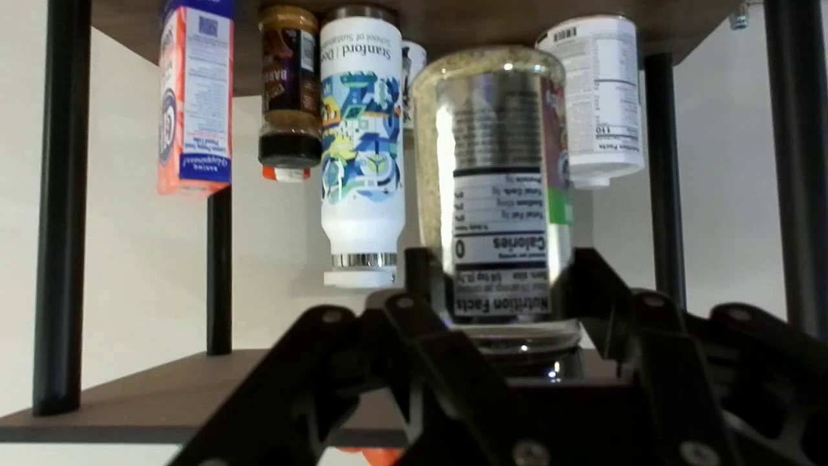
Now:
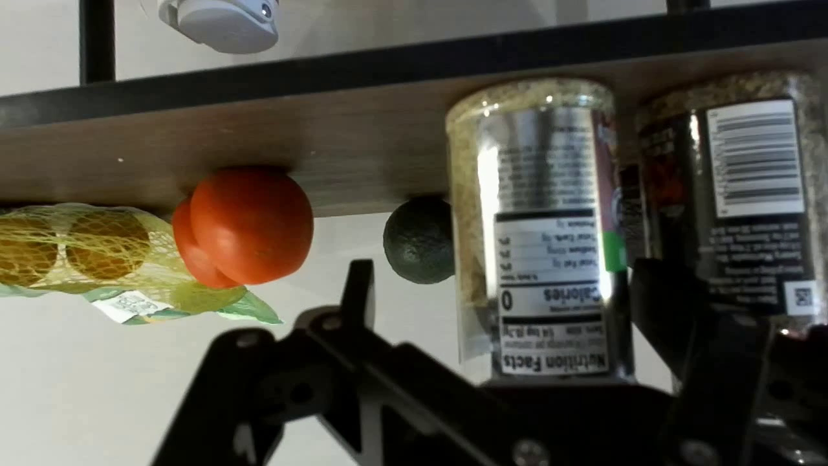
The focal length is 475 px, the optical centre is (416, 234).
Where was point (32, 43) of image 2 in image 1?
[131, 173]
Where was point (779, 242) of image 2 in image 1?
out of view
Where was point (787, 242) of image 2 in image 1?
out of view
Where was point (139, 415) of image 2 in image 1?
out of view
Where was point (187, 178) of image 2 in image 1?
hidden
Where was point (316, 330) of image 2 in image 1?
on the gripper
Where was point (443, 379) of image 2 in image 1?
on the gripper
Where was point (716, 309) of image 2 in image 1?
on the gripper
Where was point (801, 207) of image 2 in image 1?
out of view
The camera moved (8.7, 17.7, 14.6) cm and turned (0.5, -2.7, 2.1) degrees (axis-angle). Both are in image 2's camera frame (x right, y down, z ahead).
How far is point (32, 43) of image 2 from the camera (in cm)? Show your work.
Match in image 1: (131, 173)
Lens distortion: small
Without the rotation = (131, 173) rotated by (-0.5, 2.7, -2.1) degrees = (159, 189)
Parallax in y = 189 - 43 = 146 px
Pixels from centre = 189 - 234 = -45 px
Depth = (focal length * move down - pixels from centre * move ahead) / parallax = (475 * 17.7 - (-45) * 14.6) / 146 = (8407.5 - (-657)) / 146 = 9064.5 / 146 = 62.1 cm
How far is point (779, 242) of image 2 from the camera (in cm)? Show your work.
Match in image 1: out of view, so can't triangulate
Depth ≈ 13.0 cm
